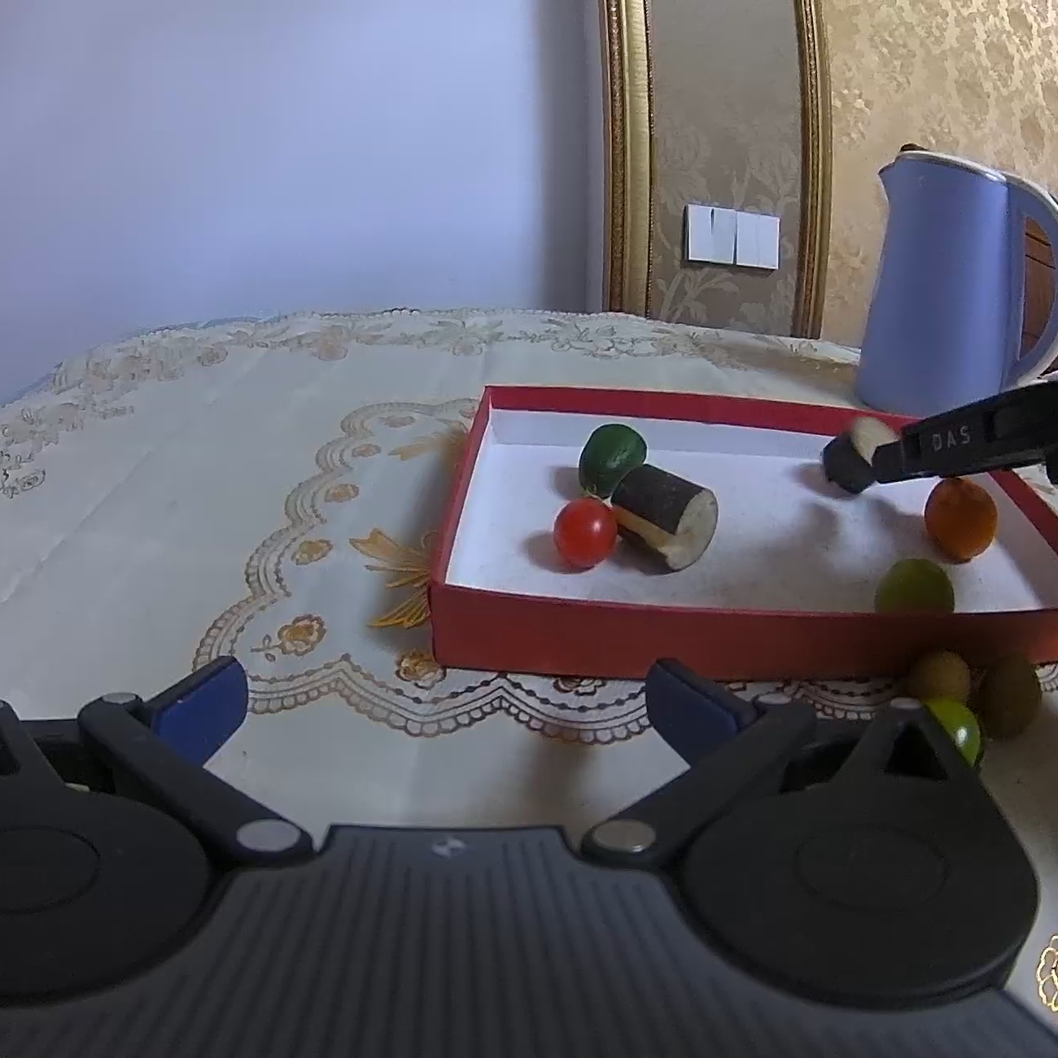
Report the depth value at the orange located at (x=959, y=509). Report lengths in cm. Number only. 22.2
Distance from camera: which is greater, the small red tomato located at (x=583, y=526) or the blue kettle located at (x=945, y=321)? blue kettle
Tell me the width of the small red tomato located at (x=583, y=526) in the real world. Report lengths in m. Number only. 0.027
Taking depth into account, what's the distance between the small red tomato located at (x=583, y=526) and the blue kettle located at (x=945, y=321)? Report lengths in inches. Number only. 15.2
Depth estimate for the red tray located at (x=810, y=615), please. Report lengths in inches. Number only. 6.5
